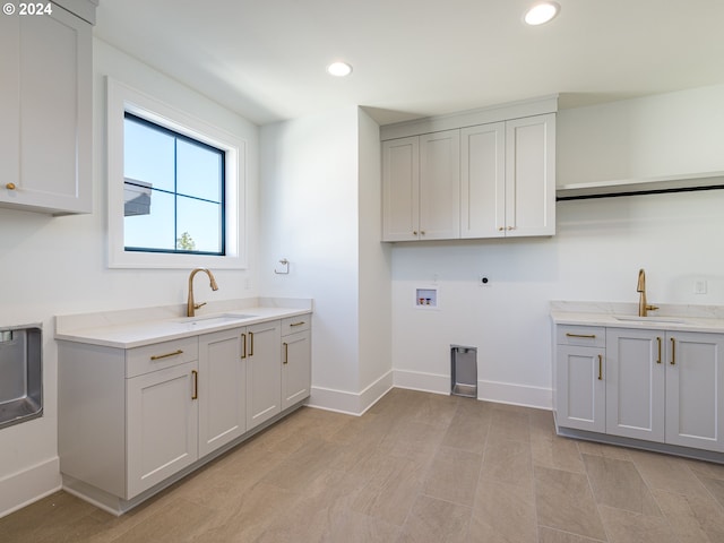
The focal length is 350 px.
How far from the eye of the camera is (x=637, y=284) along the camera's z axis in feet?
9.25

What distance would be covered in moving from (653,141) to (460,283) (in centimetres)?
192

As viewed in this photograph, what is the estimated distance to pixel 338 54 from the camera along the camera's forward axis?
7.48 feet

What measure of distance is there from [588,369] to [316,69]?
113 inches

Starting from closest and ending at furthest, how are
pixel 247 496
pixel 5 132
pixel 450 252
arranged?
pixel 5 132 < pixel 247 496 < pixel 450 252

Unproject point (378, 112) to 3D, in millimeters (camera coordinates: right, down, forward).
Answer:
(148, -1435, 3141)

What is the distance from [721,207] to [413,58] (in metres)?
2.57

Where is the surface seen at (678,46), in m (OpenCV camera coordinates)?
(1.98, -1.40, 2.18)

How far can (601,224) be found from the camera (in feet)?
9.66

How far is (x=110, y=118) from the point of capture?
216 cm

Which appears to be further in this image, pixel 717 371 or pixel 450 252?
pixel 450 252

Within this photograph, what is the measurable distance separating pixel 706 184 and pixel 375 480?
10.4 ft

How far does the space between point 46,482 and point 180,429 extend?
0.75 m

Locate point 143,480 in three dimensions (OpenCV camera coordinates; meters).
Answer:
(-1.10, 1.05, 1.75)

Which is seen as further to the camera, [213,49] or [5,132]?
[213,49]

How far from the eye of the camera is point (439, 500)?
1851 mm

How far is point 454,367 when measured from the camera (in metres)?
3.49

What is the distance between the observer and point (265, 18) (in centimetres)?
195

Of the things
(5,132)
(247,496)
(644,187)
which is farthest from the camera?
(644,187)

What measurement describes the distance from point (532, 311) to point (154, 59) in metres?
3.53

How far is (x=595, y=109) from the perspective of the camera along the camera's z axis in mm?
2992

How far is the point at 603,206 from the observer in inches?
116

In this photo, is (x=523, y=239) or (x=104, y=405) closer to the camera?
(x=104, y=405)
